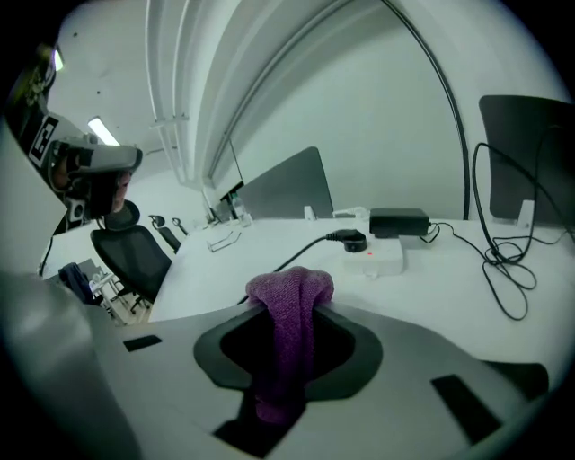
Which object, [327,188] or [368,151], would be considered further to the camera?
[368,151]

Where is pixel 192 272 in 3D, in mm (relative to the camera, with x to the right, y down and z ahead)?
(-323, 141, 379)

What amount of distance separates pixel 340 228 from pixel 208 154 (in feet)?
7.182

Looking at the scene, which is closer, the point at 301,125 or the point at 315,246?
the point at 315,246

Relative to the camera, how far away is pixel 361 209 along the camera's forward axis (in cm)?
28.8

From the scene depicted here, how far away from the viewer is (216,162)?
1948 millimetres

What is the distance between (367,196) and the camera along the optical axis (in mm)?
572

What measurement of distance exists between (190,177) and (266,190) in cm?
328.8

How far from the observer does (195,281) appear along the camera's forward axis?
0.315 meters

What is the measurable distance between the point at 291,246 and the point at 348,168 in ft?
1.619

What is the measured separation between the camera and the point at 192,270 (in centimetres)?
39.3

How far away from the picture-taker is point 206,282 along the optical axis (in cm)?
29.9

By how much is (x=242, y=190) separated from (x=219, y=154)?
4.451 ft

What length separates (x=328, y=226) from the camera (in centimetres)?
40.7

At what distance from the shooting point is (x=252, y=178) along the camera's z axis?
1297 millimetres

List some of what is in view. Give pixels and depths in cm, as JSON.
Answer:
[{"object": "cloth", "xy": [289, 311], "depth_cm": 8.5}]

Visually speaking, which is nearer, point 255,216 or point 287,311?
point 287,311

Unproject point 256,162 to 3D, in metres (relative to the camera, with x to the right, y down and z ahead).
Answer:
(-0.310, -0.615, 1.134)
